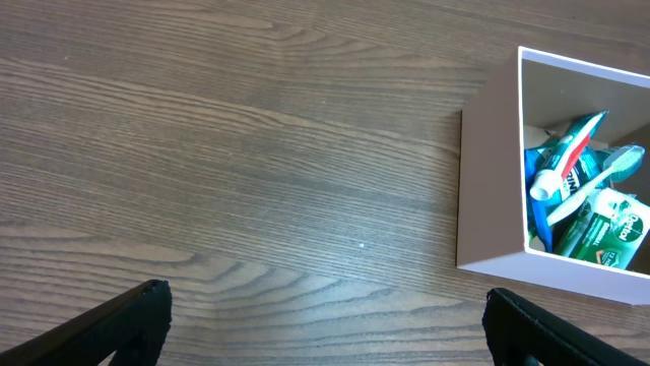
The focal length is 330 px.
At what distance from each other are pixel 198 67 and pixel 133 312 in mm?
342

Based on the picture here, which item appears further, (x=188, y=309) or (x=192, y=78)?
(x=192, y=78)

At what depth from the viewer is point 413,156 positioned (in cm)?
35.6

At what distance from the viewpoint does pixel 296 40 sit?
1.287 feet

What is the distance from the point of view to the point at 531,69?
308 mm

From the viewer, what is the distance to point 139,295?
0.264 ft

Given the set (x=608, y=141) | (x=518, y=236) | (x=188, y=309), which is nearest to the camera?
(x=518, y=236)

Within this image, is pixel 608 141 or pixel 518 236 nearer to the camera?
pixel 518 236

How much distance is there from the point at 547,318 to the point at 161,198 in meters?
0.313

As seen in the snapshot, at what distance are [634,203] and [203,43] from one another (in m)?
0.463

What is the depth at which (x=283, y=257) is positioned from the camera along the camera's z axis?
304 mm

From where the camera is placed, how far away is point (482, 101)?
335 millimetres

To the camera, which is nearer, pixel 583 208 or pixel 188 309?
pixel 188 309

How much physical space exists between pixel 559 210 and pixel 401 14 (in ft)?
0.978

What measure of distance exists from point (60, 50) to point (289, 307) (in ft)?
1.193

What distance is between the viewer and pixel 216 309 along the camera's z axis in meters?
0.282

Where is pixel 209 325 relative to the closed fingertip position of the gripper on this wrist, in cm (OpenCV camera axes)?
(-9.7, 8.6, 18.2)

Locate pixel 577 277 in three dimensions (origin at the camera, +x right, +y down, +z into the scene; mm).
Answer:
(203, 75, 264)

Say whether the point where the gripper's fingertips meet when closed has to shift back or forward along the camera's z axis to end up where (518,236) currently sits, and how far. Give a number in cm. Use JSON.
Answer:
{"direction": "forward", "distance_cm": 14.1}

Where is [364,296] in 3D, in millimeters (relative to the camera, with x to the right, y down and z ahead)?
(35, 102, 300)

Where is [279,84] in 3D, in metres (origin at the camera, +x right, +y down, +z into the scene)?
(-0.052, -0.110, 0.368)

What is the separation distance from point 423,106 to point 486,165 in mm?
114

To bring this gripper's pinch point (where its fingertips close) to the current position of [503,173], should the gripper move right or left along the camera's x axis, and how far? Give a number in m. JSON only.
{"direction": "right", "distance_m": 0.147}

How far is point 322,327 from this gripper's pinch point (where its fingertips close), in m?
0.213

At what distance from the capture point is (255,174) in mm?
329

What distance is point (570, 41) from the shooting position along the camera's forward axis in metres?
0.446

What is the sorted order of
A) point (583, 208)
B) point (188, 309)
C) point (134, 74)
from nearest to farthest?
point (188, 309) → point (583, 208) → point (134, 74)
